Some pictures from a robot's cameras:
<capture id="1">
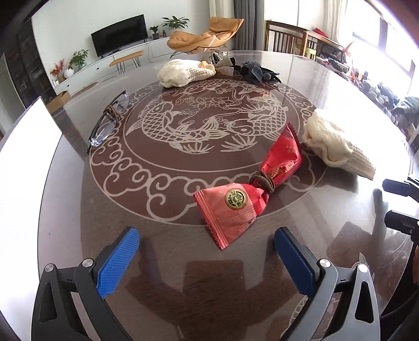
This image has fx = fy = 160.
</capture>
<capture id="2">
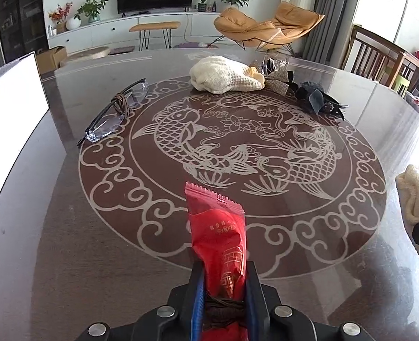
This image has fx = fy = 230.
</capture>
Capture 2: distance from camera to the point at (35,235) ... 142 mm
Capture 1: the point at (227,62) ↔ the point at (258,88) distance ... 89 mm
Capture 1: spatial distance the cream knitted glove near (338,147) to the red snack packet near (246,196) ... 111 mm
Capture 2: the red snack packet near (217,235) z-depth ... 114 mm
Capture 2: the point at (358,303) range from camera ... 118 mm
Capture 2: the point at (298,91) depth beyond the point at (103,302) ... 191 mm
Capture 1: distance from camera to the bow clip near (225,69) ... 263 mm
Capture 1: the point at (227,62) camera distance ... 257 mm
